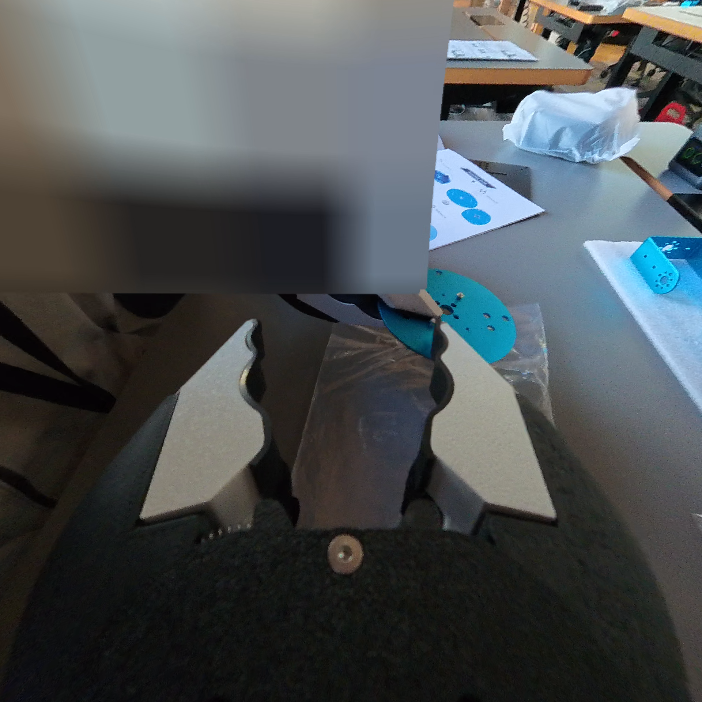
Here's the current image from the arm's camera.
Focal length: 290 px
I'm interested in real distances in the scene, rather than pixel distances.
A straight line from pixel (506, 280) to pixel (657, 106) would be 239.4 cm long.
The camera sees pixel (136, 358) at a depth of 25.4 cm.
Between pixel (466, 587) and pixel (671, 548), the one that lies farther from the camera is pixel (671, 548).
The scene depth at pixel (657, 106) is 162.6 cm.
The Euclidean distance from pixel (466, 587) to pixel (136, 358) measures 29.2 cm.
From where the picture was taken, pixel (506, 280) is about 30.3 cm away.
